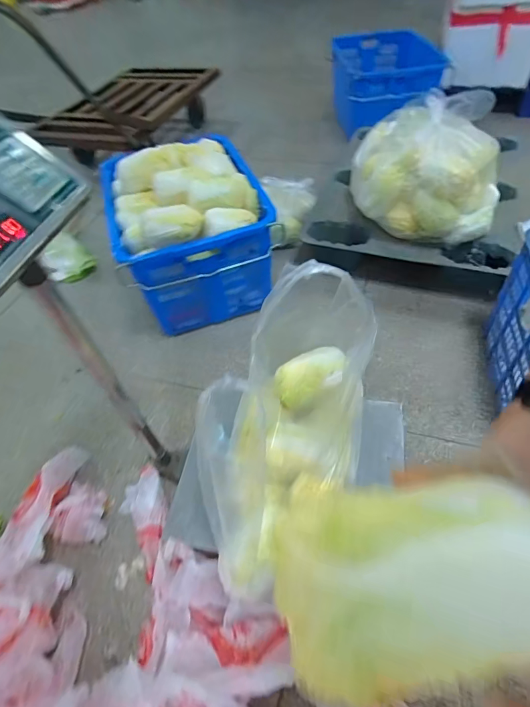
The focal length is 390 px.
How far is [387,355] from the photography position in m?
1.22

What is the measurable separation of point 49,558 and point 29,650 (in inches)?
7.94

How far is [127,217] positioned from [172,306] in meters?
0.30

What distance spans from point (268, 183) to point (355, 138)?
74.1 cm

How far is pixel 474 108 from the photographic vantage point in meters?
1.24

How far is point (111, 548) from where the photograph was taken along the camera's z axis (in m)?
0.92

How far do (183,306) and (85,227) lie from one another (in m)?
1.10

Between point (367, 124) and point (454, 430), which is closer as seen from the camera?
point (454, 430)

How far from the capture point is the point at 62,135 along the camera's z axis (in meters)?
1.91

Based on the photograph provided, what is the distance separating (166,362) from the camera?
1.26 m

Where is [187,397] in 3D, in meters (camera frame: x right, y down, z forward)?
(-0.242, 0.137, 1.233)

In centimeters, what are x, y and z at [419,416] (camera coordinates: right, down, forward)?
(42.5, 17.4, 108.1)

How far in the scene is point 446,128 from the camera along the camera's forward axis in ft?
3.83

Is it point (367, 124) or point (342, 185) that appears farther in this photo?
point (367, 124)

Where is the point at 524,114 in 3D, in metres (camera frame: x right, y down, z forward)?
(1.378, -1.271, 2.091)

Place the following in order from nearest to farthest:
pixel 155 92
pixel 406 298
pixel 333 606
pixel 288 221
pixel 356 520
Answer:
pixel 333 606, pixel 356 520, pixel 406 298, pixel 288 221, pixel 155 92

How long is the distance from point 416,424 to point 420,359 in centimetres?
23.2

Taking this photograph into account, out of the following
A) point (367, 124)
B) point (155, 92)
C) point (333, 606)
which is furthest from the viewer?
point (155, 92)

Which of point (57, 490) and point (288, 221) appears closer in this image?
point (57, 490)

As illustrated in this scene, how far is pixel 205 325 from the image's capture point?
134.8cm

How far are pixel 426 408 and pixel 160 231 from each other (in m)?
0.88

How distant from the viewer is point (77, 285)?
1.61m

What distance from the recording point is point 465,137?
1194 millimetres
